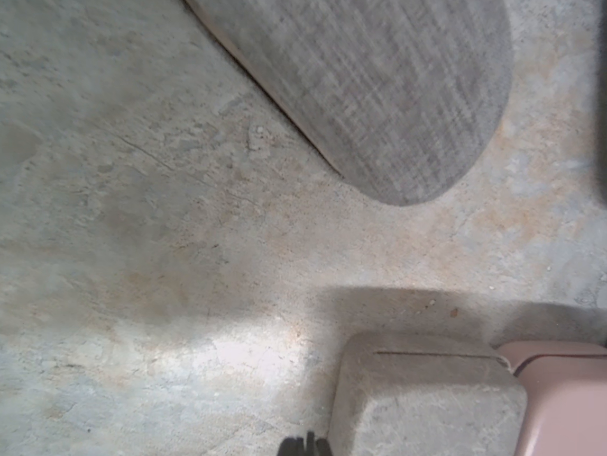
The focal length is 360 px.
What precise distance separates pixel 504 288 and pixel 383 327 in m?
0.055

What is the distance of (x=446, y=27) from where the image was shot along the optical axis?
0.248ft

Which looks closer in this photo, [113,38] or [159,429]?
[113,38]

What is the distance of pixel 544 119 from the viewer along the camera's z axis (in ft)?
0.436

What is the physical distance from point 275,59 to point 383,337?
0.321 ft

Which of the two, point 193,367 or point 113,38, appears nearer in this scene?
point 113,38

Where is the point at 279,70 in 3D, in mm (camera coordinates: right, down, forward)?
(-5, -29, 74)

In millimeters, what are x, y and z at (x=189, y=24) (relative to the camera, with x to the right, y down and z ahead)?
(-32, -53, 104)

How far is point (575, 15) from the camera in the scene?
12.7cm

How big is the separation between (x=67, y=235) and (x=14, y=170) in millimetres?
21

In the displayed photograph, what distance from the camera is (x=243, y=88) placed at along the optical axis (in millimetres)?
111

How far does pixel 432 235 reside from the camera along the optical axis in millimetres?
134

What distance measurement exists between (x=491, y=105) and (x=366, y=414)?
0.088 meters

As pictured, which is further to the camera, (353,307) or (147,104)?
(353,307)

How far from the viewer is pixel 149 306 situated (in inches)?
4.62

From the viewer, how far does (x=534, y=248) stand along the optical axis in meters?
0.144

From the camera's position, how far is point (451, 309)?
14.2 cm

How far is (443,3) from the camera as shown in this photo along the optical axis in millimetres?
74

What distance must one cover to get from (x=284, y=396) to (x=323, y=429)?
0.076 feet

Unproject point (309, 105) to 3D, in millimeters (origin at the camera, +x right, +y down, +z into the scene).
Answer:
(1, -23, 75)
